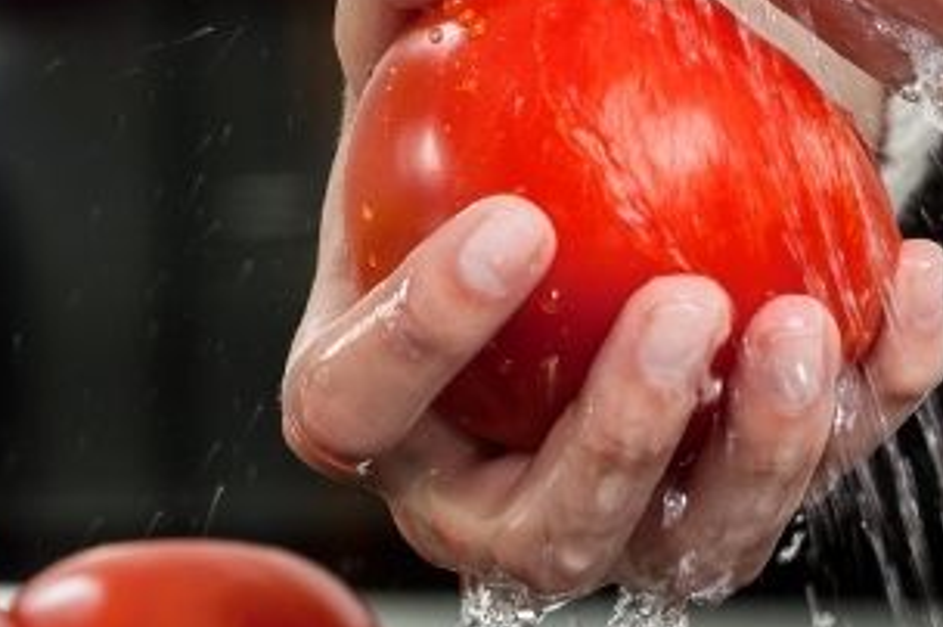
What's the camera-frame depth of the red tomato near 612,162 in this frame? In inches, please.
In this image, the depth of the red tomato near 612,162 is roughly 29.2 in.
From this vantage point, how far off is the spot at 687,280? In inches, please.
The distance between the lens and the spot at 687,280 is 28.5 in.
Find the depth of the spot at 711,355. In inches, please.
The spot at 711,355 is at a depth of 28.7 in.
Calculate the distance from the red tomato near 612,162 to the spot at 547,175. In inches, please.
A string stretched from the red tomato near 612,162 to the spot at 547,175 would measure 0.4 in.
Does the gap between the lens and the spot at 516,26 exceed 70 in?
no
